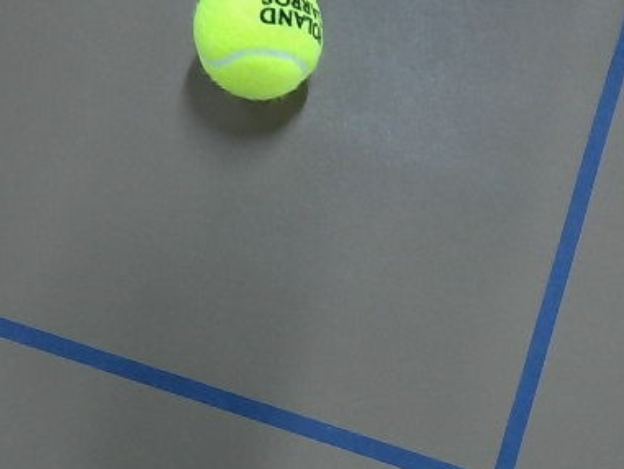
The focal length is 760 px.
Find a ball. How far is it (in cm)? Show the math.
Position in the image: (256, 20)
Edge pixels: (194, 31), (323, 31)
Size in pixels = 323 - 194 = 129 px
Physical size ≈ 6.6 cm
Distance = focal length × physical size / size in pixels = 760 × 6.6 / 129 = 38.9 cm
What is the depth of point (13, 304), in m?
0.41
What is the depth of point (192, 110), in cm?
42.7
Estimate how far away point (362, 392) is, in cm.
40.7
